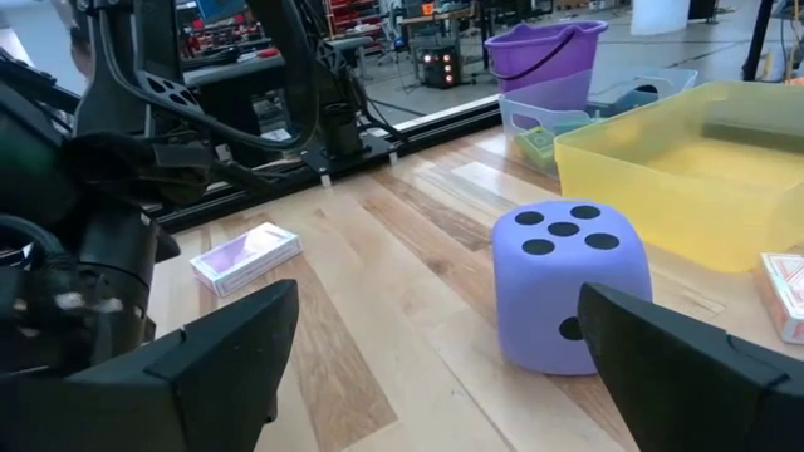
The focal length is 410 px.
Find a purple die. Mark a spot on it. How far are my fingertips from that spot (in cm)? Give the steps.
Where the fingertips would meet: pixel (442, 296), depth ≈ 10.9 cm
Purple die: pixel (568, 244), depth ≈ 21.9 cm
Forward = object depth - fingertip depth = 21.9 - 10.9 = 11.0 cm
Right of the fingertips ≈ 7.8 cm
Down from the fingertips ≈ -0.9 cm
Straight-line distance = sqrt(forward^2 + right^2 + down^2) = sqrt(11.0^2 + 7.8^2 + (-0.9)^2) = 13.5 cm
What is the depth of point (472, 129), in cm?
67.4
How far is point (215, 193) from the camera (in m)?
0.571
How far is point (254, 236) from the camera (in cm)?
43.3
